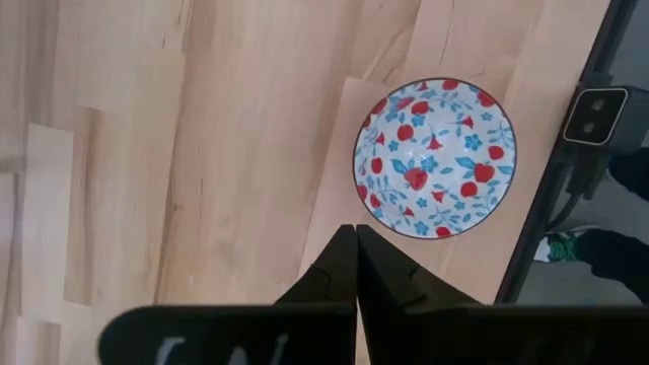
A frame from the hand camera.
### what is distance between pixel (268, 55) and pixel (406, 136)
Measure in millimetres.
~137 mm

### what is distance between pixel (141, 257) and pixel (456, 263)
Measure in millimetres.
~310 mm

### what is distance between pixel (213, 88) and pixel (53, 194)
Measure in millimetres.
~190 mm

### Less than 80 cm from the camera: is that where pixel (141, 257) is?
Yes.

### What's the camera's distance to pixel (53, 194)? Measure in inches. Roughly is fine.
Roughly 12 in from the viewpoint.

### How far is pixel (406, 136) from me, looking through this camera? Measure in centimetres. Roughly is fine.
Somewhere near 28 cm.

